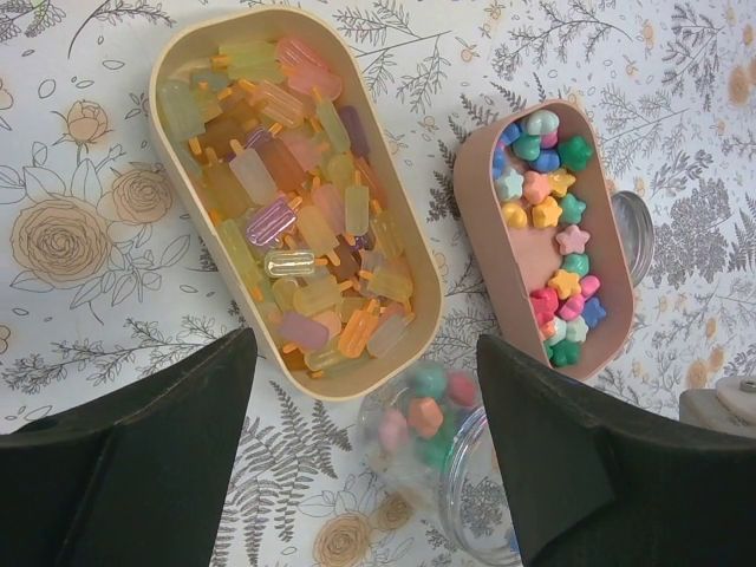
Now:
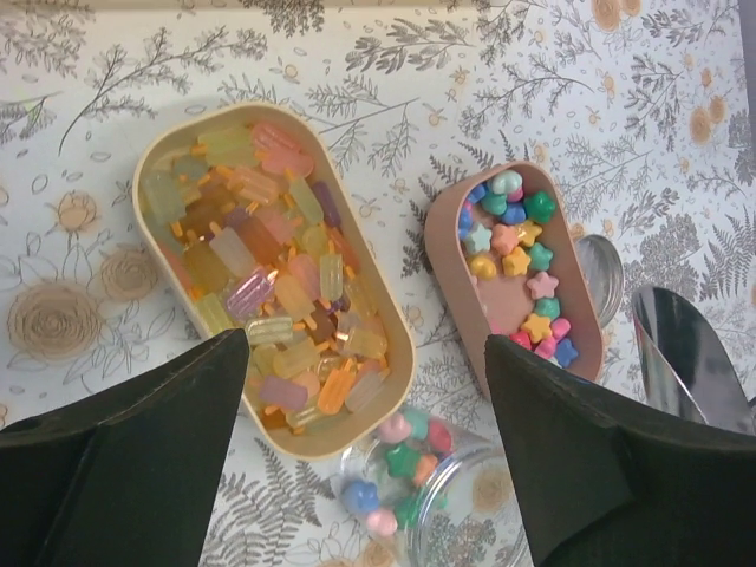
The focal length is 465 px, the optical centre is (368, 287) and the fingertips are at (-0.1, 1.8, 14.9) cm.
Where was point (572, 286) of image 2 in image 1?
[604, 242]
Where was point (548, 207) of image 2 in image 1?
[585, 153]
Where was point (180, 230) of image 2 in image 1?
[198, 148]
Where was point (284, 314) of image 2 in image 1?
[305, 248]
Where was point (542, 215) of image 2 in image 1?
[578, 162]
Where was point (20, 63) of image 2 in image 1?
out of view
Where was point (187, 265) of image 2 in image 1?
[205, 186]
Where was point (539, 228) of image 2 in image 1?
[572, 177]
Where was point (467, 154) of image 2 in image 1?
[500, 96]
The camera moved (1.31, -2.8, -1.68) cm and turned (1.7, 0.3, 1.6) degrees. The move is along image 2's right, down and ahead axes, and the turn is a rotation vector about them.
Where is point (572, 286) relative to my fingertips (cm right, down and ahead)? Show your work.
Same point in image 1: (604, 242)
Lens distortion: small
Without the rotation = (604, 242) rotated by (-1.7, -0.3, -1.6) degrees = (599, 249)
Shift in y = 249 - 286 = -37 px
Pixels from centre = 249 - 287 = -38 px
Depth = (focal length * move down - pixels from centre * move ahead) / shift = (465 * (-2.8) - (-38) * (-1.68)) / (-37) = (-1302 - 63.84) / (-37) = -1365.84 / (-37) = 36.9 cm
Right of the camera = (x - centre x) * depth / focal length = (572 - 368) * 36.9 / 465 = 16.2 cm
Down from the camera = (y - centre y) * depth / focal length = (286 - 287) * 36.9 / 465 = -0.1 cm
Offset = (right, down, depth) - fingertips = (16.2, -0.1, 36.9) - (-0.1, 1.8, 14.9) = (16.3, -1.9, 22.0) cm
Between the fingers? no
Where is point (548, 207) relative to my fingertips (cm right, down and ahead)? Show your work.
Same point in image 1: (585, 153)
Lens distortion: small
Without the rotation = (585, 153) rotated by (-1.7, -0.3, -1.6) degrees = (577, 162)
Shift in y = 162 - 207 = -45 px
Pixels from centre = 162 - 287 = -125 px
Depth = (focal length * move down - pixels from centre * move ahead) / shift = (465 * (-2.8) - (-125) * (-1.68)) / (-45) = (-1302 - 210) / (-45) = -1512 / (-45) = 33.6 cm
Right of the camera: about 13.1 cm
Down from the camera: about -5.9 cm
Offset = (right, down, depth) - fingertips = (13.1, -5.9, 33.6) - (-0.1, 1.8, 14.9) = (13.2, -7.7, 18.7) cm
Between the fingers? no
